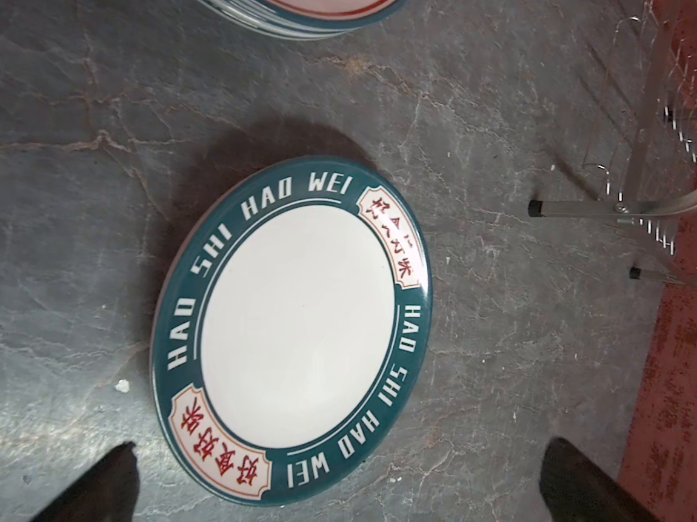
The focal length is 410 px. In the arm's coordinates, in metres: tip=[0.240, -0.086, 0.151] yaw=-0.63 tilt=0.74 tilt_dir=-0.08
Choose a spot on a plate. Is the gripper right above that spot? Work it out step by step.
Plate: at (290, 333)
Where the gripper would land: (183, 325)
Error right in the image ≈ 0.066 m
Error up in the image ≈ -0.023 m
Image right, in the arm's axes = (cos(yaw), sin(yaw)) = (cos(-0.63), sin(-0.63)) = (0.808, -0.589)
Image up, in the arm's axes = (-sin(yaw), cos(yaw)) = (0.589, 0.808)
Move = error right · image right + error up · image up = 0.066 · (0.808, -0.589) + (-0.023) · (0.589, 0.808) = (0.040, -0.057) m
New position = tip + move = (0.240, -0.086) + (0.040, -0.057) = (0.280, -0.143) m
Distance to move = √(0.040² + (-0.057)²) = 0.070 m
Lined up (within 0.02 m)? 0.070 ≥ 0.02, so no
